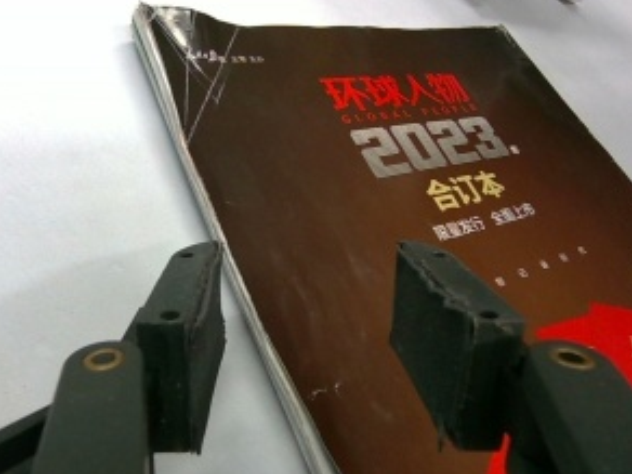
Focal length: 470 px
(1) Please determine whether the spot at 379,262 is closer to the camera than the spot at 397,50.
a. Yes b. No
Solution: a.
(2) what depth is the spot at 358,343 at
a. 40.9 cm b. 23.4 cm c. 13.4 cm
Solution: c.
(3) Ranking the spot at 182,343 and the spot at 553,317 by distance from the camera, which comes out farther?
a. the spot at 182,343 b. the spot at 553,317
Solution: b.
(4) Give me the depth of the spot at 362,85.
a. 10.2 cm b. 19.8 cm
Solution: b.
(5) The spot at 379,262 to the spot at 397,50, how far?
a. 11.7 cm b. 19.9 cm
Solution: a.
